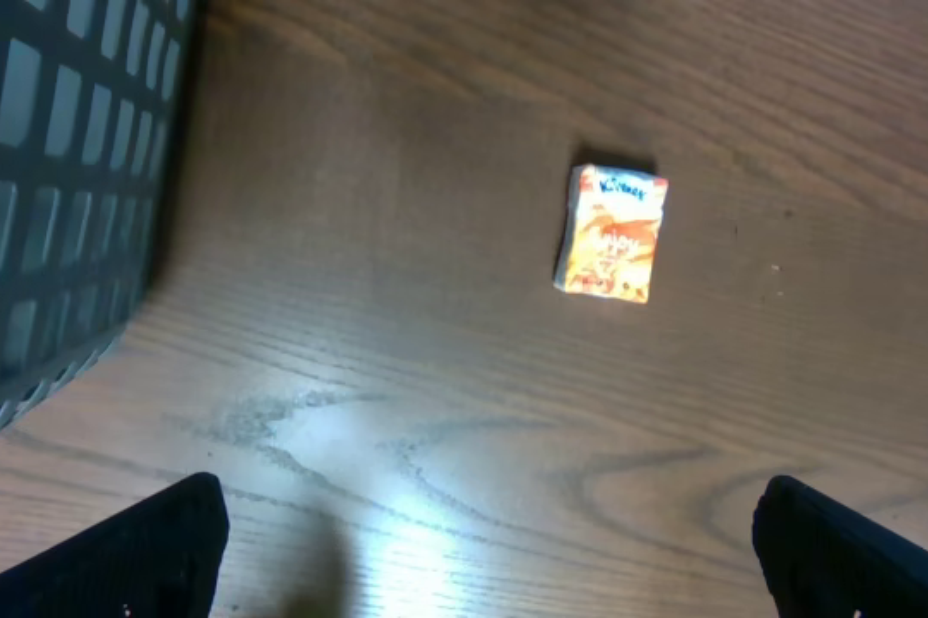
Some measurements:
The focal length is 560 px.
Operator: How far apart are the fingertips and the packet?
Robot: approx. 0.246 m
